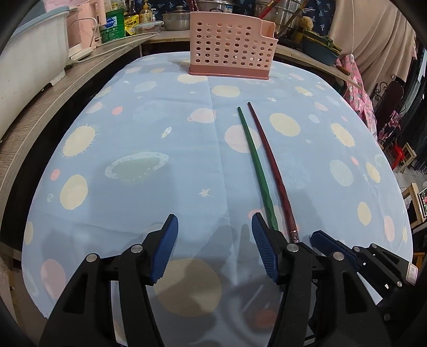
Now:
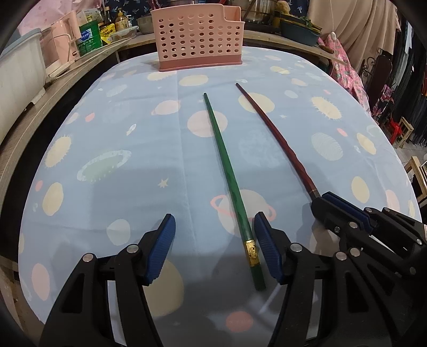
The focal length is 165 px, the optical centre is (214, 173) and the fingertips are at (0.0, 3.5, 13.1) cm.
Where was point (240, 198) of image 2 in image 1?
[274, 214]
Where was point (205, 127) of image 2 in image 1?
[241, 143]
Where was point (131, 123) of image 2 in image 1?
[166, 126]
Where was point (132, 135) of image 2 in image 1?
[168, 139]
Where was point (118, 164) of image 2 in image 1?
[155, 166]
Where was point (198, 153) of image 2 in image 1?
[236, 169]
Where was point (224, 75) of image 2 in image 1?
[255, 90]
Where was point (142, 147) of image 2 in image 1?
[180, 153]
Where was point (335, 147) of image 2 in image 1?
[348, 174]
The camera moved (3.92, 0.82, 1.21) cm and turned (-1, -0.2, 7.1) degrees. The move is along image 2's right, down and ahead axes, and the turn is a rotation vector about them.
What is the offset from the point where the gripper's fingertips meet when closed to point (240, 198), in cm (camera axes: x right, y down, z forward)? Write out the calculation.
Match in image 1: (274, 214)
Lens distortion: too large to triangulate
Depth by eye: about 13.2 cm
Right of the camera = (x - centre x) * depth / focal length = (240 - 214) * 13.2 / 165 = 2.1 cm
Down from the camera = (y - centre y) * depth / focal length = (198 - 173) * 13.2 / 165 = 2.0 cm
Offset = (right, down, depth) - fingertips = (2.1, 2.0, 13.2) - (0.0, 3.5, 13.1) = (2.1, -1.5, 0.1) cm
Is that point where the fingertips would close? maybe
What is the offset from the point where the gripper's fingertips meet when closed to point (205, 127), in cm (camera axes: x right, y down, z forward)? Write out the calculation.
Match in image 1: (241, 143)
Lens distortion: small
With the camera's turn undone = (241, 143) rotated by (1, 0.2, -7.1) degrees = (238, 137)
Disparity in x = 238 - 205 = 33 px
Pixels from centre = 238 - 214 = 24 px
Depth = (focal length * move right - pixels from centre * move ahead) / disparity = (165 * 3.92 - 24 * 1.21) / 33 = (646.8 - 29.04) / 33 = 617.76 / 33 = 18.7 cm
Right of the camera = (x - centre x) * depth / focal length = (205 - 214) * 18.7 / 165 = -1.0 cm
Down from the camera = (y - centre y) * depth / focal length = (127 - 173) * 18.7 / 165 = -5.2 cm
Offset = (right, down, depth) - fingertips = (-1.0, -5.2, 18.7) - (0.0, 3.5, 13.1) = (-1.0, -8.7, 5.6) cm
Is that point where the fingertips would close? no
